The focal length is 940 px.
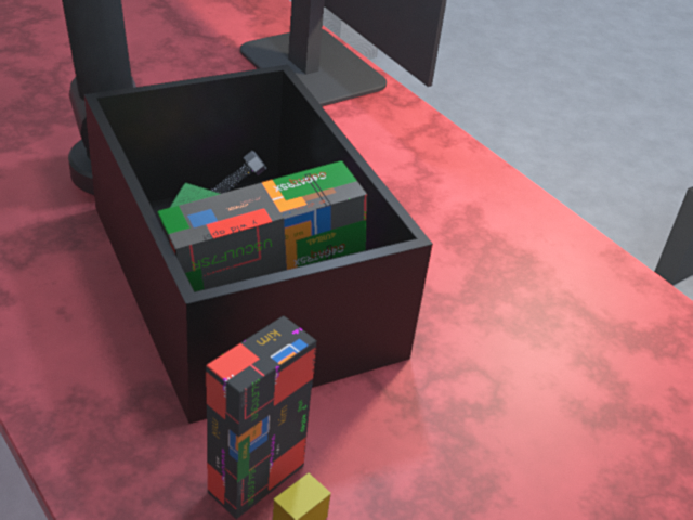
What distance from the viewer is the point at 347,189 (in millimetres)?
969

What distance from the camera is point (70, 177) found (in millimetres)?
1249

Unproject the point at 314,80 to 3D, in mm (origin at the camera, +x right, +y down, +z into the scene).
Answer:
(-51, -285, 1494)

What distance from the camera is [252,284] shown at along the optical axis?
0.881 m

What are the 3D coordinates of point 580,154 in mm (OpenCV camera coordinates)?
(706, -318, 2828)

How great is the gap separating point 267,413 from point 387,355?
0.811ft

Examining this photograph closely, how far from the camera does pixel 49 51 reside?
1.507 meters

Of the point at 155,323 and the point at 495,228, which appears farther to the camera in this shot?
the point at 495,228

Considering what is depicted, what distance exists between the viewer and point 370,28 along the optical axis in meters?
1.361

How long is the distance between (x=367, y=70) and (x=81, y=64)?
1.773 ft

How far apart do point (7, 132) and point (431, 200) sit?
60.5 cm

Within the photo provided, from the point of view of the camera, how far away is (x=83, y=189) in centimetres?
123.0

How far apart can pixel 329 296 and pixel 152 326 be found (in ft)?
0.733

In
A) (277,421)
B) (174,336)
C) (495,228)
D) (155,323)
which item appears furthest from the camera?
(495,228)

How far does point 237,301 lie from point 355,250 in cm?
17.8

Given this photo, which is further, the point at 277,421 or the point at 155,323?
the point at 155,323

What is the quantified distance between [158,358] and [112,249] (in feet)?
0.639

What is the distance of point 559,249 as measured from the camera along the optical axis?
1239mm

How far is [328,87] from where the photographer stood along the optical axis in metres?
1.483

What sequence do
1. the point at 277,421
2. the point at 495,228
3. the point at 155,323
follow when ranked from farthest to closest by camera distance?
the point at 495,228
the point at 155,323
the point at 277,421

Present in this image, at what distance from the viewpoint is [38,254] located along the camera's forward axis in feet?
3.734

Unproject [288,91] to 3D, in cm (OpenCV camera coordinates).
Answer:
(-7.3, -21.4, 119.0)

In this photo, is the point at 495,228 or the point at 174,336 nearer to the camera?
the point at 174,336
